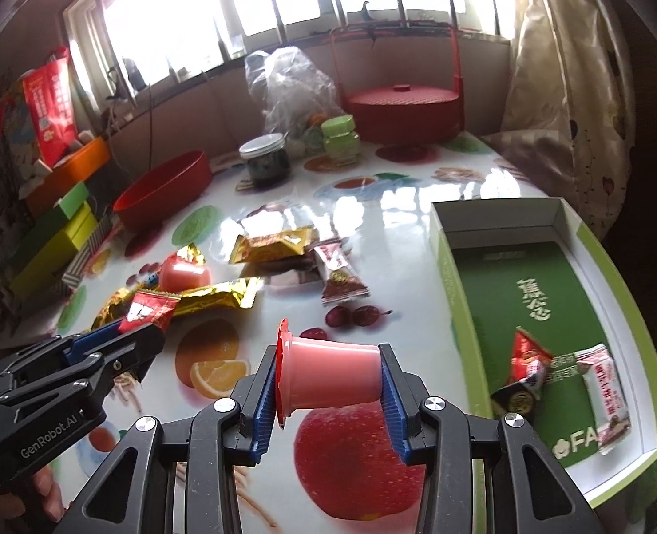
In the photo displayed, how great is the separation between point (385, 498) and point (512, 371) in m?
0.103

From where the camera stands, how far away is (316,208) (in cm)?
31.0

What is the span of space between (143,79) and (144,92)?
0.042 meters

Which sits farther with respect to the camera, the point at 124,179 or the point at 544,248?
the point at 124,179

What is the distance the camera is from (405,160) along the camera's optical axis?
36.1 cm

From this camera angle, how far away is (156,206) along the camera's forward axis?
1.255 ft

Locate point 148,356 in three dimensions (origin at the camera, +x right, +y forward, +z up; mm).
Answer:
(-102, 123, -49)

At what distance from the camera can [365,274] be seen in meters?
0.223

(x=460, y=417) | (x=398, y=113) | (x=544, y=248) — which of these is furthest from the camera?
(x=398, y=113)

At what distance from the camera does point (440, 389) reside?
0.145 meters

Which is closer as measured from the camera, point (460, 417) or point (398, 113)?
point (460, 417)

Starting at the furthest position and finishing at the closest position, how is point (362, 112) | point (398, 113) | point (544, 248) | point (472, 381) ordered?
point (362, 112) > point (398, 113) > point (544, 248) > point (472, 381)

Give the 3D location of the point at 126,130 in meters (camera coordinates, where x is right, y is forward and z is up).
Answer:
(-0.535, 0.511, 0.375)

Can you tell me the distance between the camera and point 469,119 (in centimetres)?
56.2

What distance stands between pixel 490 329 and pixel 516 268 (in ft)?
0.220

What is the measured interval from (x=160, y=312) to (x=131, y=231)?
0.389 meters

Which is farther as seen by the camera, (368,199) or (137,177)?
(137,177)

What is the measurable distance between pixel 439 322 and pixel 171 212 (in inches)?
17.10

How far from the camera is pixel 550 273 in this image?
175mm

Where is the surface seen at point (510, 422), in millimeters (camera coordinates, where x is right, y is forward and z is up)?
(56, 60, -47)

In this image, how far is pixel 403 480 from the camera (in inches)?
4.38

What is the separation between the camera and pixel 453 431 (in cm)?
6.1

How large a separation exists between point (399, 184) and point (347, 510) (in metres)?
0.322
